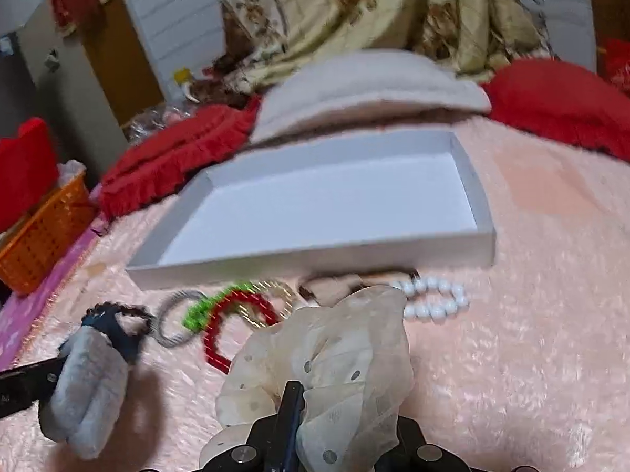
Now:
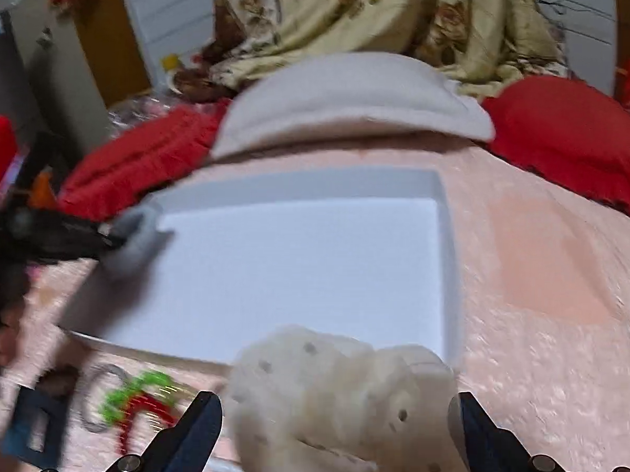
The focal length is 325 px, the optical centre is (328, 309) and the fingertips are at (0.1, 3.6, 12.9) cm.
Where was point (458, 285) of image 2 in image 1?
[485, 195]
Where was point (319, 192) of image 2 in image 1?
[355, 155]
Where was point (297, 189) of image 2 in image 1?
[337, 154]
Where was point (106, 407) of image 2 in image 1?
[190, 318]
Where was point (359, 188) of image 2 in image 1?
[388, 149]
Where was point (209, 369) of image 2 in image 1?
[297, 262]
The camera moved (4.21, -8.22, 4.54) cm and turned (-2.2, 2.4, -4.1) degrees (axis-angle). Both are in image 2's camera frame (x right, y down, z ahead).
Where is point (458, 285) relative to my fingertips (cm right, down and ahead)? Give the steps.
In image 1: (485, 195)
Lens distortion: too large to triangulate
Estimated depth ≈ 17.9 cm
Right of the camera ≈ 7.6 cm
Down from the camera ≈ -1.4 cm
From the fingertips = (right, down, depth) − fingertips = (7.6, -1.4, 17.9) − (0.1, 3.6, 12.9) = (7.5, -5.0, 5.0) cm
Is that point where the fingertips would close? no
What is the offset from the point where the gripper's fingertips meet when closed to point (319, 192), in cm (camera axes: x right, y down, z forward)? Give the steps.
In image 1: (355, 155)
Lens distortion: too large to triangulate
Estimated depth ≈ 31.1 cm
Right of the camera ≈ -1.0 cm
Down from the camera ≈ -11.8 cm
From the fingertips = (right, down, depth) − fingertips = (-1.0, -11.8, 31.1) − (0.1, 3.6, 12.9) = (-1.1, -15.4, 18.2) cm
Is that point where the fingertips would close? no
